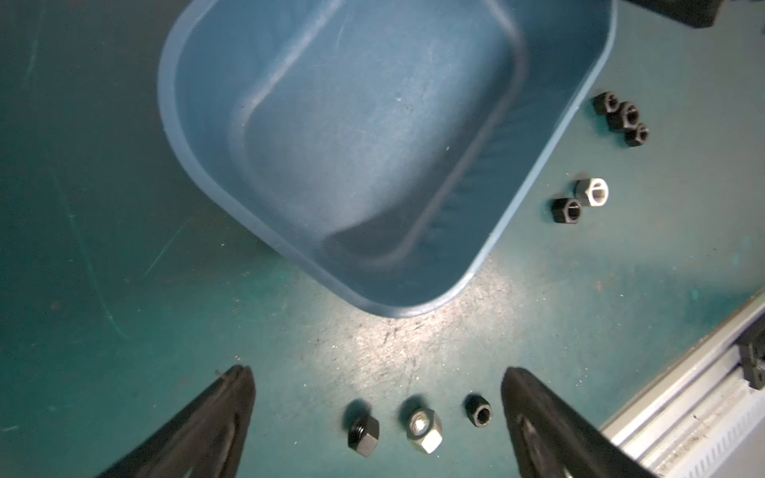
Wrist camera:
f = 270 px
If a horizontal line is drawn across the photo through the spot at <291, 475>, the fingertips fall above it.
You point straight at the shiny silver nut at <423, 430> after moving 0.034 m to the right and 0.127 m down.
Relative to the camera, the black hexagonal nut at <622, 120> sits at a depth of 0.241 m.
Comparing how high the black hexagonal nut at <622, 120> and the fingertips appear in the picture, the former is higher.
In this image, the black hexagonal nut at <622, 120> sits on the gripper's right.
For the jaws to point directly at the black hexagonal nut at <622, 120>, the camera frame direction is up.
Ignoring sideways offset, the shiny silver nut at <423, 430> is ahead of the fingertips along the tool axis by 0.053 m.
